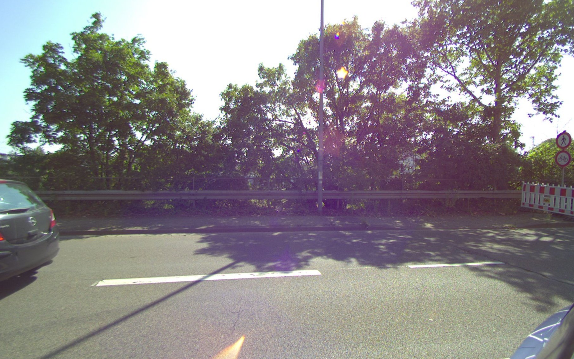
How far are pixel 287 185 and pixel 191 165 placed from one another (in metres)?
4.23

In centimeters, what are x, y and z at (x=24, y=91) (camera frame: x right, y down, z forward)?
(-857, -275, 1026)

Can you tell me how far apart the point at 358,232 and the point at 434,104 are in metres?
10.2

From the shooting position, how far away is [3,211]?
359 centimetres

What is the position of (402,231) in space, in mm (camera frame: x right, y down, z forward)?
(3242, 1406, 8890)

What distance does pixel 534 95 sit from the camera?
50.8 ft

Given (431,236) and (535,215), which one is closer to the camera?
(431,236)

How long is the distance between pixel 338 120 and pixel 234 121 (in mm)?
5783

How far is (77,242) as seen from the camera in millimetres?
7122

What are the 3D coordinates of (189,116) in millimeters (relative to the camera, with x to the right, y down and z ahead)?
(-3611, -2232, 11596)

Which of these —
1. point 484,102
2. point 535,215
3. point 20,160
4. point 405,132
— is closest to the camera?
point 20,160

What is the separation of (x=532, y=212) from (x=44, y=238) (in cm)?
1459

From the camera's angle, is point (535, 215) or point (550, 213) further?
point (535, 215)

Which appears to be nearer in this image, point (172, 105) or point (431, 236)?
point (431, 236)

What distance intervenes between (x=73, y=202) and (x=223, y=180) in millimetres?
5089

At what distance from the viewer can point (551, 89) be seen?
15.7 meters

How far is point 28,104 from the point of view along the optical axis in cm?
1116

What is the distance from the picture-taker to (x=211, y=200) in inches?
443

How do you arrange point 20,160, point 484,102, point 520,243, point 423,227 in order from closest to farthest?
point 520,243 → point 423,227 → point 20,160 → point 484,102

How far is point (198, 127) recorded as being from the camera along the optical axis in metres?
11.7

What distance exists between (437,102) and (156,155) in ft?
43.7

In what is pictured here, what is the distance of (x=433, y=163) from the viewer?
12782 mm

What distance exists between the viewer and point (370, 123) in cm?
1491
